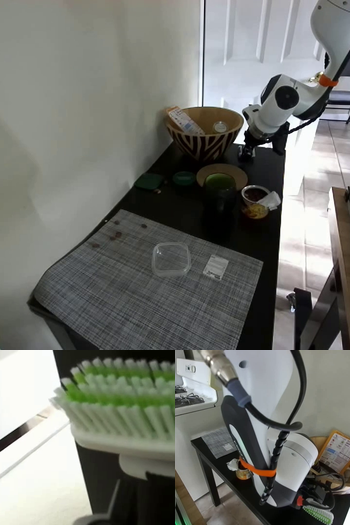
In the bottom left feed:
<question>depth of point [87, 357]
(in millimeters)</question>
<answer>~199mm</answer>
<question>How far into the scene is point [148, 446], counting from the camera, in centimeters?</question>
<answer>~15.8cm</answer>
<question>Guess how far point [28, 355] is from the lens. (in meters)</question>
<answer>~0.780m</answer>
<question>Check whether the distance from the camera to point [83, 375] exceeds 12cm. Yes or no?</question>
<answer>yes</answer>
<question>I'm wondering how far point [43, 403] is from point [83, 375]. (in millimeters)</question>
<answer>~635mm</answer>
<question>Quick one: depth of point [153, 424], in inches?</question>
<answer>~5.9in</answer>
